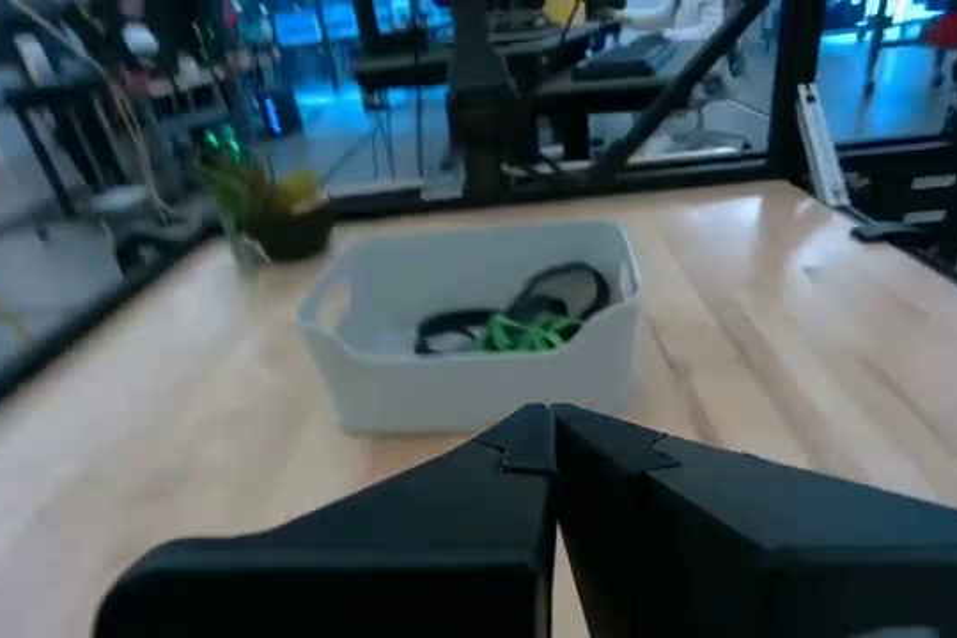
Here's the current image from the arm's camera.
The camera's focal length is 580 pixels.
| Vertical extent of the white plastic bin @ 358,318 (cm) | 7 |
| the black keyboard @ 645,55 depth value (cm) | 111 |
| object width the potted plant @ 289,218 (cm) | 11 |
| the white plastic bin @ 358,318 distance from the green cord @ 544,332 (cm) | 13 |
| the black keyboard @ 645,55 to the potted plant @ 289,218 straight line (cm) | 84 |
